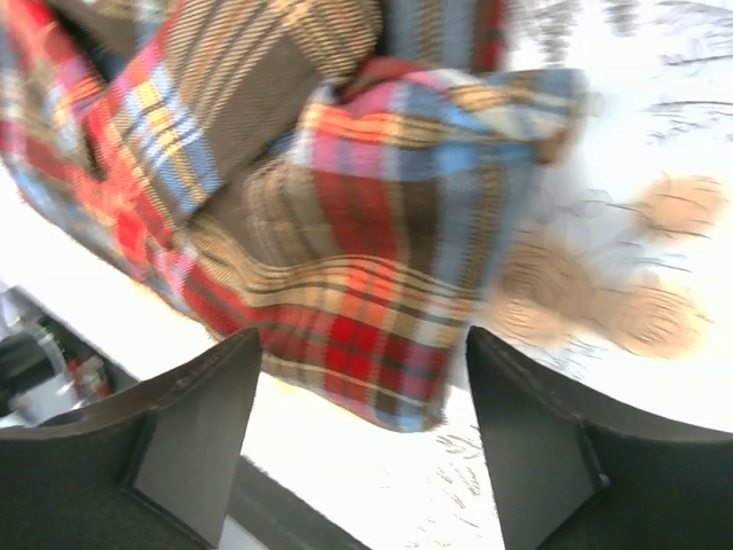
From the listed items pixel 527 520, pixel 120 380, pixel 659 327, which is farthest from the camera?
pixel 120 380

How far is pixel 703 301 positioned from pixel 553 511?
3.63 inches

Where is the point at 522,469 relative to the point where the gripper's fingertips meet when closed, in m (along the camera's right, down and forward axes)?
(0.036, 0.023, -0.051)

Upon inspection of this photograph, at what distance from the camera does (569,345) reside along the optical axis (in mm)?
164

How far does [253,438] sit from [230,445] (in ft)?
0.770

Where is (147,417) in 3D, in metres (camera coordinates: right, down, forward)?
(-0.038, 0.024, 0.077)

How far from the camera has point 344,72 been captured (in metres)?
0.120

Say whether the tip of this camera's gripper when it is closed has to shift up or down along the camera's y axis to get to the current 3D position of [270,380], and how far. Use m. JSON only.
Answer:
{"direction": "down", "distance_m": 0.046}

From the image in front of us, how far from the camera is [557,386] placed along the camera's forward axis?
0.309 ft

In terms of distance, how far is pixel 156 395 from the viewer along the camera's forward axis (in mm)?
89

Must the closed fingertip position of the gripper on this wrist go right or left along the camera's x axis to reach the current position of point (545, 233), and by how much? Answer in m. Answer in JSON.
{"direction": "right", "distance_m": 0.062}

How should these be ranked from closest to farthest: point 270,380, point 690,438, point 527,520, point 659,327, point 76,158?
point 690,438 → point 527,520 → point 659,327 → point 76,158 → point 270,380

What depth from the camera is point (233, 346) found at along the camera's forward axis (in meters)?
0.124

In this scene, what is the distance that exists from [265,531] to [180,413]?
0.375 metres

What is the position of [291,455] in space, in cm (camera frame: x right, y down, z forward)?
(-5.3, 12.3, 31.5)

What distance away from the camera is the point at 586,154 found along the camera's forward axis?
0.135 meters

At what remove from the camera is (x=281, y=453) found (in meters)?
0.322

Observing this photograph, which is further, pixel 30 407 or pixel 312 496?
pixel 30 407

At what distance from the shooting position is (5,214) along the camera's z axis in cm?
43.8

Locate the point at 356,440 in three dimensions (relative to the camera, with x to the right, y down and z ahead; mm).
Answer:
(-6, 94, 264)

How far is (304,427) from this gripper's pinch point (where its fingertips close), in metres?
0.165

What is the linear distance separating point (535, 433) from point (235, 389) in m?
0.077

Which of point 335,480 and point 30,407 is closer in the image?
point 335,480

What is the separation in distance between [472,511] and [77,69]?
0.860 ft

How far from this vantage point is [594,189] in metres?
0.138

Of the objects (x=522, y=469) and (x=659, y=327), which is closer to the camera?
(x=522, y=469)

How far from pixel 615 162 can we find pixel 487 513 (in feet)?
0.595
